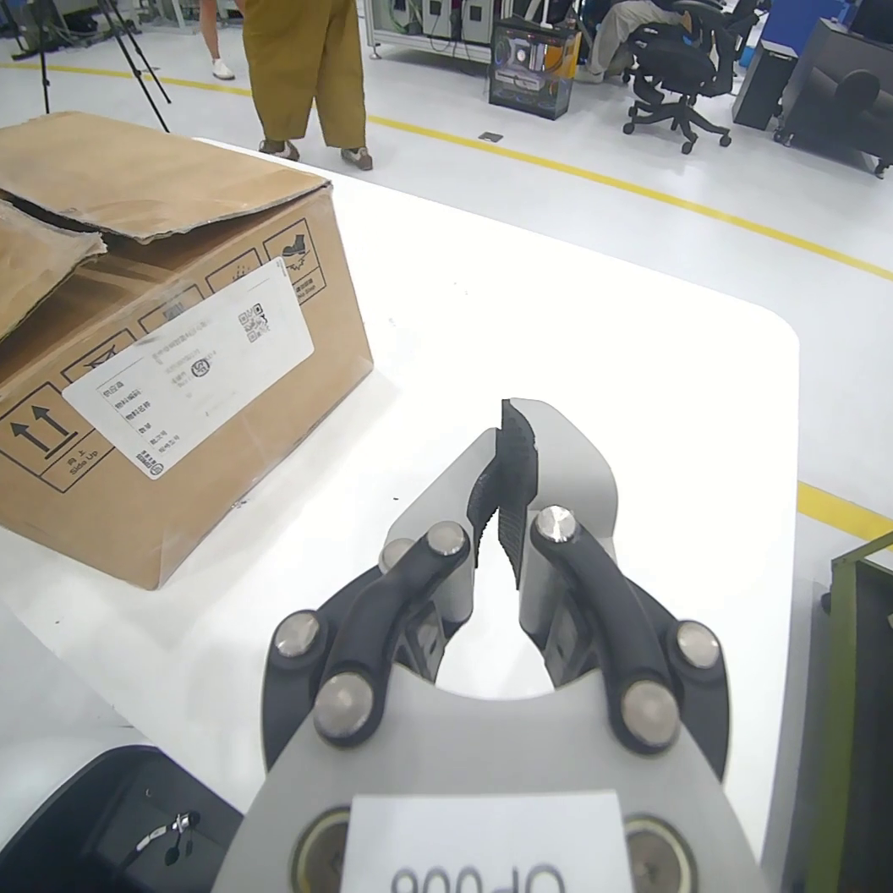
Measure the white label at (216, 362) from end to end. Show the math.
Actual span ≈ 12.7 cm
Edge pixels: (105, 437), (300, 307)
Span in the image = √((300 − 105)² + (437 − 307)²) = 234 px
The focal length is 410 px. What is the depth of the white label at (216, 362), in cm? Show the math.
Distance = focal length × actual span / span in the image = 410 × 12.7 / 234 = 22.3 cm
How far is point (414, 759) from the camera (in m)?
0.05
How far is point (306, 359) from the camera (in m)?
0.29
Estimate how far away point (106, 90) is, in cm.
239.2
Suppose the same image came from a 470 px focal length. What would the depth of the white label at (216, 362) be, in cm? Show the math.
Distance = focal length × actual span / span in the image = 470 × 12.7 / 234 = 25.5 cm
